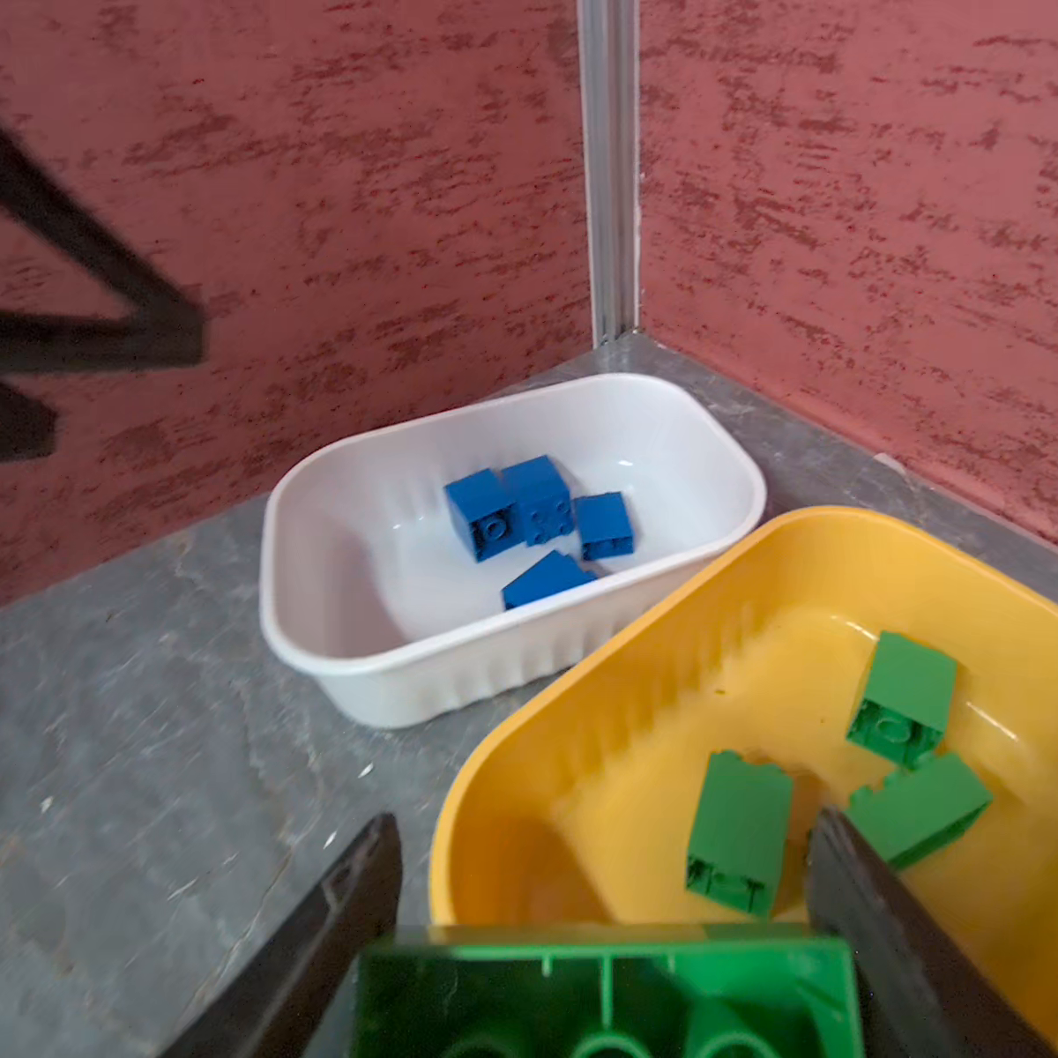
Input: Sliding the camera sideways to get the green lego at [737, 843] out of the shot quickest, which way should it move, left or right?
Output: Left.
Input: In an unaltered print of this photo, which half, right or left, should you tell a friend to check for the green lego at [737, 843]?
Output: Right.
